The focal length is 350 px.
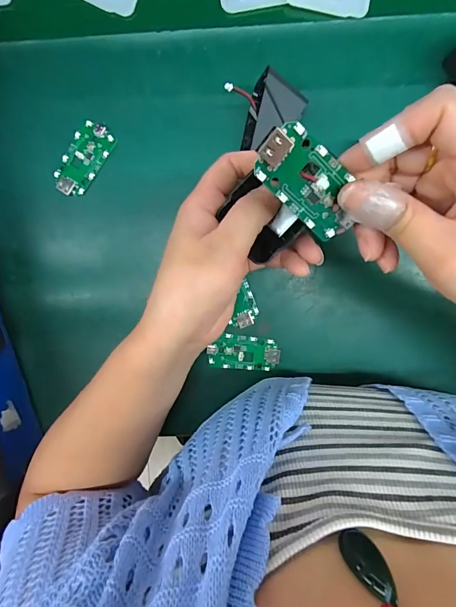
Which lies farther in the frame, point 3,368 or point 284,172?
point 3,368

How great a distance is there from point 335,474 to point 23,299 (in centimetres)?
28.8

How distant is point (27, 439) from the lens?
11.84 inches

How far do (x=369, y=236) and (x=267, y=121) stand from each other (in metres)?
0.128

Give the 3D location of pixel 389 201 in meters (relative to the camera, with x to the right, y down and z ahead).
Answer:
(0.075, -0.047, 0.160)

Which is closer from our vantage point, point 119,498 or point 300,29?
point 119,498

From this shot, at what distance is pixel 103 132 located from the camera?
29.3cm

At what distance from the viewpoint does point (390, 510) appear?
173 millimetres

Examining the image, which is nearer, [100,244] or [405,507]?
[405,507]

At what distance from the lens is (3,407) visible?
0.285 meters

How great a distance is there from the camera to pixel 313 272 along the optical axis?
30.1cm

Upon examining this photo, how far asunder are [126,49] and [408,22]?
225mm

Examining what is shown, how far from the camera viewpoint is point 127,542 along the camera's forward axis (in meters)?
0.178

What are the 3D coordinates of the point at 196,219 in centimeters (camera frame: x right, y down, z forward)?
(-1.8, -4.7, 19.3)

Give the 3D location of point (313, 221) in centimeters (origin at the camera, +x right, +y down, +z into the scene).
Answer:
(4.4, -4.2, 17.9)

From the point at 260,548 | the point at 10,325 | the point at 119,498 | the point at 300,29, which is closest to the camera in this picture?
the point at 260,548

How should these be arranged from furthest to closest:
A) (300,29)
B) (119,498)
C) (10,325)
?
(10,325)
(300,29)
(119,498)

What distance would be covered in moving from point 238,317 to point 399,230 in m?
0.166

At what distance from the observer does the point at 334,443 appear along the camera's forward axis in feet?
0.696

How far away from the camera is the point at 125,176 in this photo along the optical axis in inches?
11.90

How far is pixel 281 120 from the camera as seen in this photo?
25.5 centimetres

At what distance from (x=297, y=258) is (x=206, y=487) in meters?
0.143

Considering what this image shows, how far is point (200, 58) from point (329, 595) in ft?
1.179
